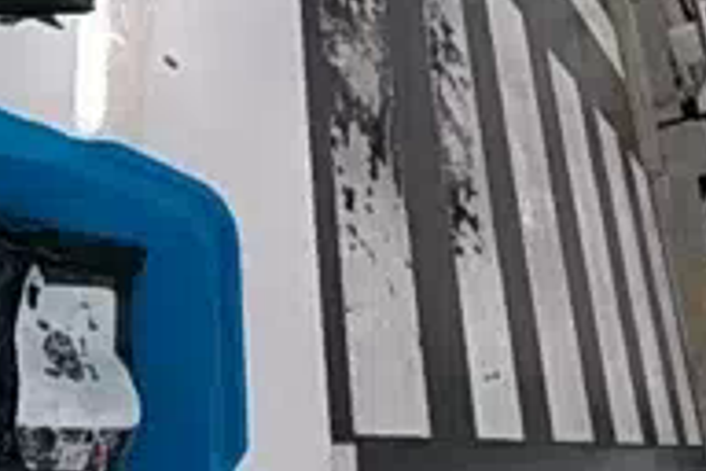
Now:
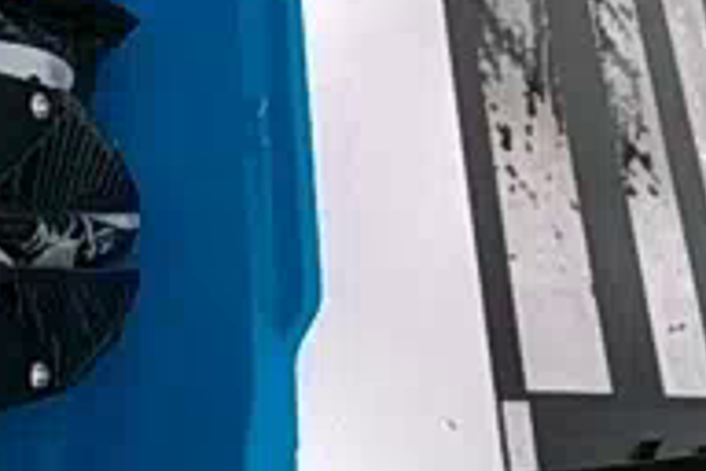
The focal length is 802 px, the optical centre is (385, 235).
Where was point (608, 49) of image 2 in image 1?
[446, 117]
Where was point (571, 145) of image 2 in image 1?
[408, 207]
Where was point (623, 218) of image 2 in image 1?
[450, 275]
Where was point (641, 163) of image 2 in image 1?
[469, 224]
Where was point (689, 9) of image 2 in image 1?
[520, 78]
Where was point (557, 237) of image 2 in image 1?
[390, 292]
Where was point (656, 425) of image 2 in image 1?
[467, 465]
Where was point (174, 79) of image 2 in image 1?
[162, 306]
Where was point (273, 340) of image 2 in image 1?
[221, 468]
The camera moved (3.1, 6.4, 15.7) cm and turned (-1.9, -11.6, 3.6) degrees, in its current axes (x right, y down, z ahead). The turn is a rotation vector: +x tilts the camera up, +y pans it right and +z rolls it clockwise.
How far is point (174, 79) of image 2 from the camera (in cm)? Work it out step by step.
In image 1: (162, 306)
Lens distortion: small
With the camera's turn undone = (162, 306) rotated by (1.9, 11.6, -3.6) degrees = (334, 286)
Disparity in y = 286 - 79 = 207 px
Pixels from centre = 286 - 235 = 51 px
Depth = (focal length × move down - pixels from centre × move ahead) / disparity = (802 × 6.4 - 51 × 15.7) / 207 = (5132.8 - 800.7) / 207 = 4332.1 / 207 = 20.9 cm
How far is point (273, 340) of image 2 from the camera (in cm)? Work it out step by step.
In image 1: (221, 468)
Lens distortion: small
With the camera's turn undone = (221, 468) rotated by (1.9, 11.6, -3.6) degrees = (400, 440)
Disparity in x = 400 - 273 = 127 px
Pixels from centre = 400 - 385 = 15 px
Depth = (focal length × move right - pixels from centre × move ahead) / disparity = (802 × 3.1 - 15 × 15.7) / 127 = (2486.2 - 235.5) / 127 = 2250.7 / 127 = 17.7 cm
